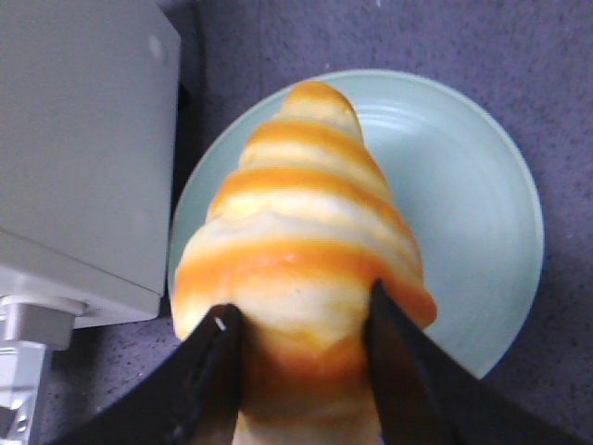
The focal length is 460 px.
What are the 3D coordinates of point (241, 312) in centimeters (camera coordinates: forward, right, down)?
(10.9, -1.2, 2.4)

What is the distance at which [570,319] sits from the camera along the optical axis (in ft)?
0.707

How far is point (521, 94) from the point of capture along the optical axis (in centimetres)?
27.0

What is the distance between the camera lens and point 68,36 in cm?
21.5

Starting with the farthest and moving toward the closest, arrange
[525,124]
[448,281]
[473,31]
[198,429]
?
[473,31]
[525,124]
[448,281]
[198,429]

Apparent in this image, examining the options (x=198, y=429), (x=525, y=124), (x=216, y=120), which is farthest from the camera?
(x=216, y=120)

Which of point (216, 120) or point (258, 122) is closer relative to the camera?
point (258, 122)

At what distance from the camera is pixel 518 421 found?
0.212 ft

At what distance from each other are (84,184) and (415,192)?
0.172 metres

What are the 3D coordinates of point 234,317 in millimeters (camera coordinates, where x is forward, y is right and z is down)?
(106, -14, 25)

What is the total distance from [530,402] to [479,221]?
8.7 cm

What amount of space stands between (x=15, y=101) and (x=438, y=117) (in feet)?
0.672

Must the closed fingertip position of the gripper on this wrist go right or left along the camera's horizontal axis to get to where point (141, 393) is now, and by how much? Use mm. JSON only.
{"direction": "left", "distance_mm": 28}

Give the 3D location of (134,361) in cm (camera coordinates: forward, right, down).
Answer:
(27.9, -9.7, 9.1)

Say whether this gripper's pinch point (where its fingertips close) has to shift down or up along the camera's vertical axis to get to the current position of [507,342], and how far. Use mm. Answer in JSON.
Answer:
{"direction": "down", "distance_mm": 24}

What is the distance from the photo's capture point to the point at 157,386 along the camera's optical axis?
78mm

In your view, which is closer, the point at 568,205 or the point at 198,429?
the point at 198,429

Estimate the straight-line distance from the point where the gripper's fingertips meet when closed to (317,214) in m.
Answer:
0.031

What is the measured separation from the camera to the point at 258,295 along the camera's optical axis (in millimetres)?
107

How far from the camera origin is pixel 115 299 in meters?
0.220

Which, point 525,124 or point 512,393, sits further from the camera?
point 525,124

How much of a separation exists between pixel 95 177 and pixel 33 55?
0.057 meters

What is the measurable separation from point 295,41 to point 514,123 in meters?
0.168

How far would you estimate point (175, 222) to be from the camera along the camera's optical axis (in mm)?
274

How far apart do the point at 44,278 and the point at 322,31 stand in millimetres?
254

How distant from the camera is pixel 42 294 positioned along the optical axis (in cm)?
20.0

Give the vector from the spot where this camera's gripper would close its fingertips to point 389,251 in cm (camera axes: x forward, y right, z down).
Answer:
(0.6, 2.3, -2.1)
